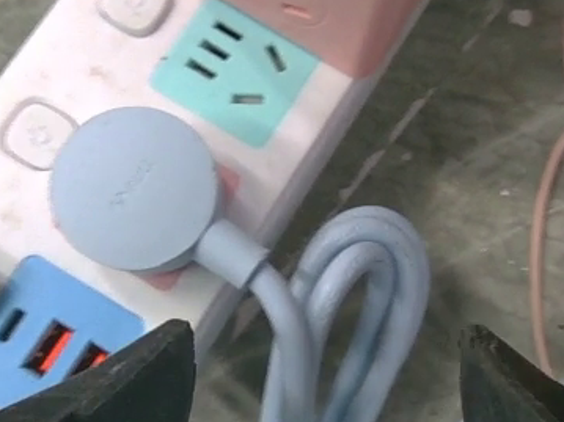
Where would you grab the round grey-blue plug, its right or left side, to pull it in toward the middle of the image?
Right
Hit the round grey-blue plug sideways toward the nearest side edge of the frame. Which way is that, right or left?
Left
